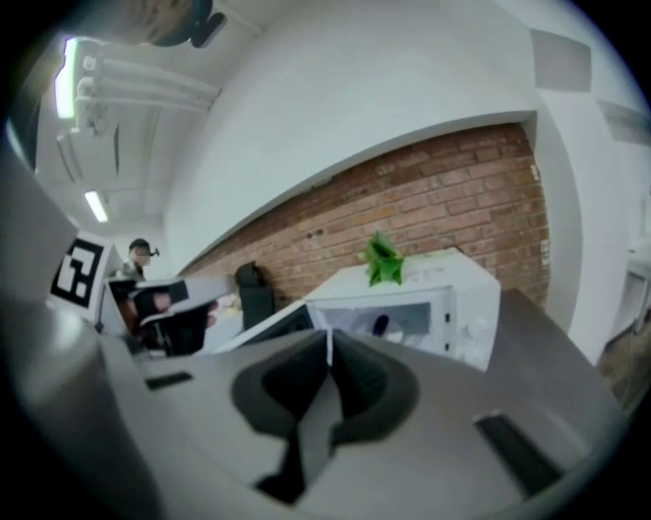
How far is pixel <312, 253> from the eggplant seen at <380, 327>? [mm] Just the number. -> 510
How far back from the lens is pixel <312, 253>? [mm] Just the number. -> 814
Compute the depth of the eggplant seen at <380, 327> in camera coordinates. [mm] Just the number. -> 437
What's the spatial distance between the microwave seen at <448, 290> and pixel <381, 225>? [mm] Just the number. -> 431
